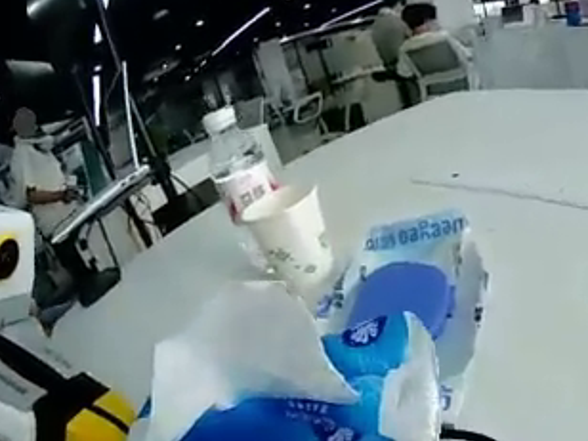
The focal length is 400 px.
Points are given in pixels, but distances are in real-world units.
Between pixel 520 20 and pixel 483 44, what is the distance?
7.960 ft

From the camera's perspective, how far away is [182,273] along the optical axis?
0.568 metres

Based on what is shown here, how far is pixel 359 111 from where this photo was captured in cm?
479.1

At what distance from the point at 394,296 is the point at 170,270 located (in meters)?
0.420

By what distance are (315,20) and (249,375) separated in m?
5.908

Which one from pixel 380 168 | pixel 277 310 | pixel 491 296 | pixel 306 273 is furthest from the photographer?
pixel 380 168

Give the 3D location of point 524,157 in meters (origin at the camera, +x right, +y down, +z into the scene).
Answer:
(0.297, -0.096, 0.472)

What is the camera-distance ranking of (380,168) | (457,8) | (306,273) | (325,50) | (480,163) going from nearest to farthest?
(306,273), (480,163), (380,168), (457,8), (325,50)

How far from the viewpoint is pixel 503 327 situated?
0.737 feet

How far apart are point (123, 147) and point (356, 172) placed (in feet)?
1.982

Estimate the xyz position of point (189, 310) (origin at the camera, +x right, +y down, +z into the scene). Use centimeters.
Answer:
(-12.3, 9.6, 44.7)

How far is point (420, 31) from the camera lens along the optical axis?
281.7 centimetres

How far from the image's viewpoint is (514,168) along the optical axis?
441mm

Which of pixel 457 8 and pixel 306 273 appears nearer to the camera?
pixel 306 273

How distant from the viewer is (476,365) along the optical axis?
207 mm

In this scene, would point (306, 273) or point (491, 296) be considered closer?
point (491, 296)

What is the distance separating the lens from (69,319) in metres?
0.659

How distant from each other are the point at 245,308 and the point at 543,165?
0.448 meters

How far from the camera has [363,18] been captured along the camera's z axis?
17.105 ft

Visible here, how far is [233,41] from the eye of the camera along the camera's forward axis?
5.286 metres

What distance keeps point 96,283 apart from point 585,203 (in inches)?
29.94

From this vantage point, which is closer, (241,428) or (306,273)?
(241,428)

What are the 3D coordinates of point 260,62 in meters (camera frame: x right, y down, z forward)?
(-0.581, -2.217, 5.379)
